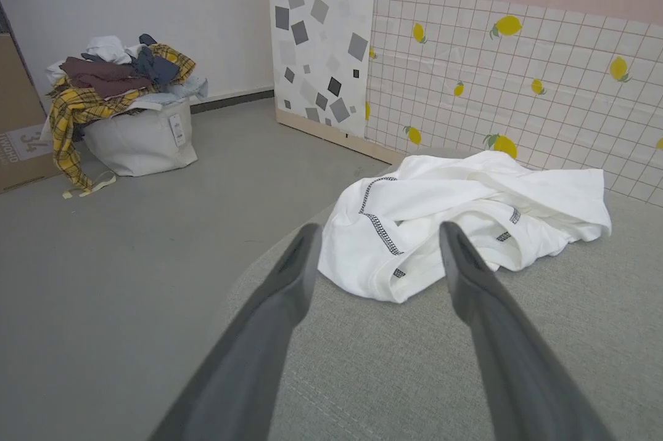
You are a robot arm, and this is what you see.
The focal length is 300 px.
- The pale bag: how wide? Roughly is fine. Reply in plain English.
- The breadth of the pale bag is about 21 cm.
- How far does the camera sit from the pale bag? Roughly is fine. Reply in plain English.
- The pale bag sits 101 cm from the camera.
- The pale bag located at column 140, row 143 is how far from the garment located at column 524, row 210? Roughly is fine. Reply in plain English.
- The segment joining the garment located at column 524, row 210 and the pale bag located at column 140, row 143 has a length of 120 cm.
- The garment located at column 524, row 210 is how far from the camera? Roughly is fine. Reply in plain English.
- In this image, the depth of the garment located at column 524, row 210 is roughly 34 cm.
